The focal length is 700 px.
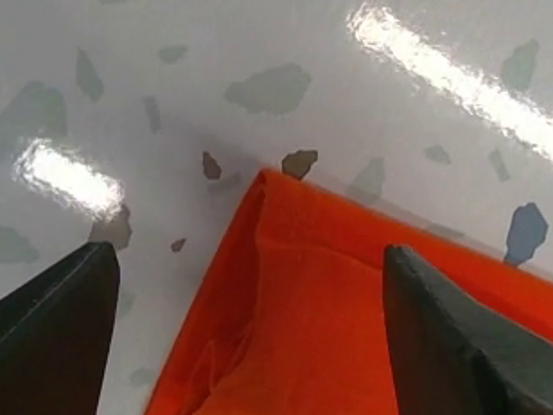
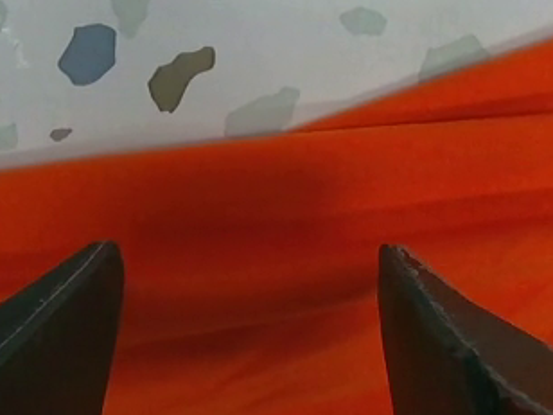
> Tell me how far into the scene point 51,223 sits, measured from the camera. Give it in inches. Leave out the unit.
6.8
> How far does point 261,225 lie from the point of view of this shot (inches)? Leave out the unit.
7.0
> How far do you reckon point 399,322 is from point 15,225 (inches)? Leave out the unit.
3.8
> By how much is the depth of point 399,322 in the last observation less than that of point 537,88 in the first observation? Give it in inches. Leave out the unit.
3.1
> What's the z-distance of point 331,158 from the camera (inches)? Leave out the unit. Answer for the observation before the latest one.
8.1
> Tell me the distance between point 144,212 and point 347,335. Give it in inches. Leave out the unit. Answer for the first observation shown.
2.8
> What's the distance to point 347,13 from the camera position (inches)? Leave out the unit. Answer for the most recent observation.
6.7
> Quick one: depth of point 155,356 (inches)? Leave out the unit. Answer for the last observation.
7.2
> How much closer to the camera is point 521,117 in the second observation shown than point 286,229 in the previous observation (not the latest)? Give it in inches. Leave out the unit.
1.1
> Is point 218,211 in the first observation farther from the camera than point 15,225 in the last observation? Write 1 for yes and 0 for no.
1
